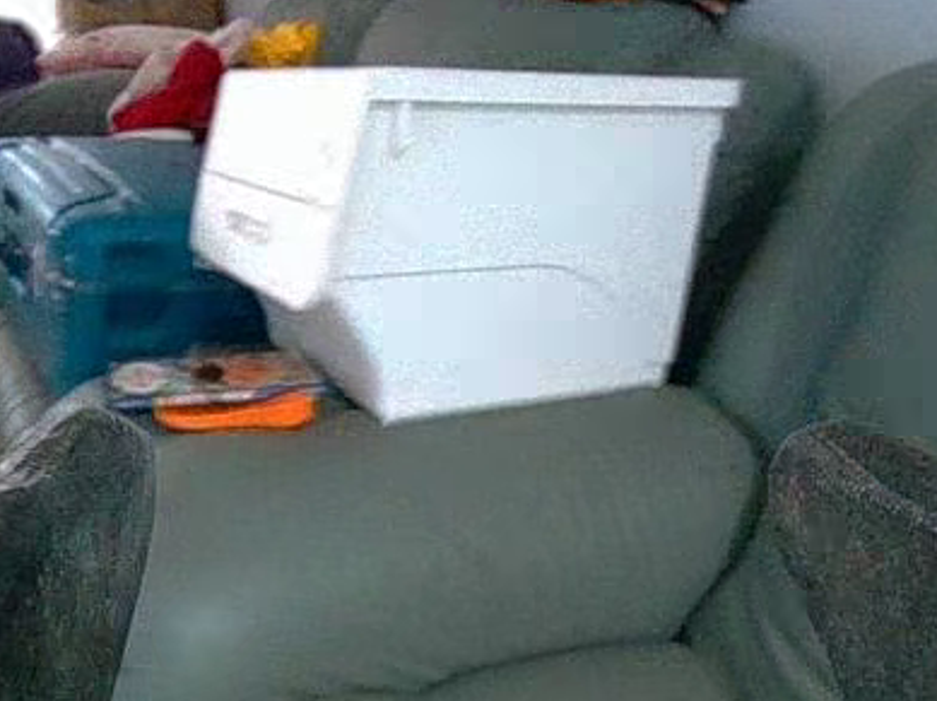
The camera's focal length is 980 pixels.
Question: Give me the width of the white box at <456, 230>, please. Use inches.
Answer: ~10.9 inches.

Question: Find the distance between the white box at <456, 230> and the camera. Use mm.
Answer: ~781 millimetres.

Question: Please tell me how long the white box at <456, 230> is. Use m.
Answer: ~0.485 metres.

